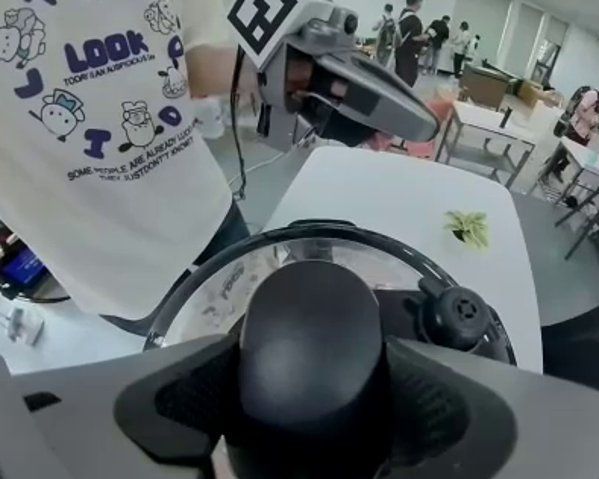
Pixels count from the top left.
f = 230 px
front-most of the spot at pixel (410, 178), the spot at pixel (263, 41) - The spot at pixel (263, 41).
depth reading for the lid knob at (310, 364) - 9.3 cm.
the spot at pixel (260, 47) depth from viewpoint - 12.8 cm.
